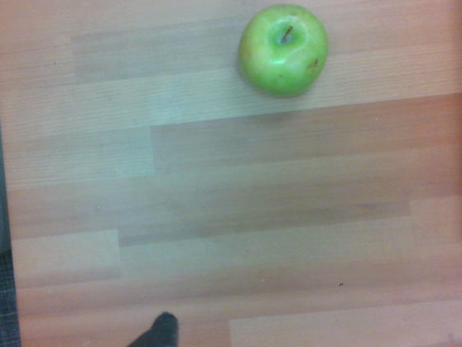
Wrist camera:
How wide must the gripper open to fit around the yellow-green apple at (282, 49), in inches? Maybe 2.6 inches.
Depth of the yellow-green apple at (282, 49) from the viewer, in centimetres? Maybe 36.9 centimetres.
